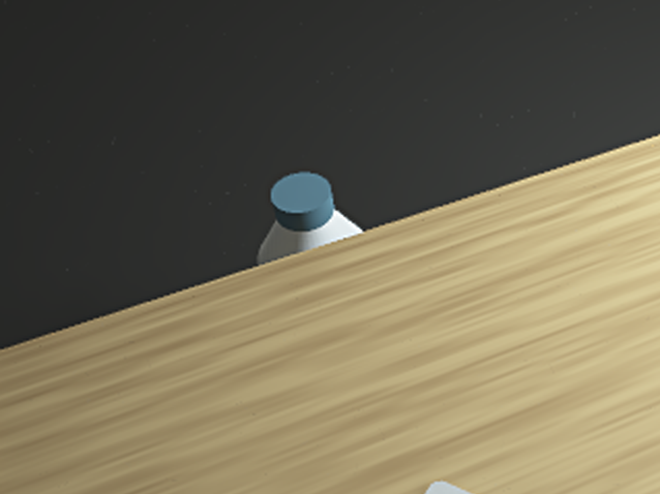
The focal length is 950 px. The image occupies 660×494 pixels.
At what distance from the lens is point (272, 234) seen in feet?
1.667

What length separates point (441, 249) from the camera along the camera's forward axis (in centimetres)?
32.7

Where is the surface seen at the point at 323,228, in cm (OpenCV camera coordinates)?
(-0.2, -0.9, 49.3)

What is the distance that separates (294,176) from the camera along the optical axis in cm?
49.9

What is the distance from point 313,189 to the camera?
19.32 inches

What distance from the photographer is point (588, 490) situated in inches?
9.95

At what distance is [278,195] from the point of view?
491 millimetres

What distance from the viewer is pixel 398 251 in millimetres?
329

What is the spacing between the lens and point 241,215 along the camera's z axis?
0.701 meters

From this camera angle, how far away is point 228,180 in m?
0.730
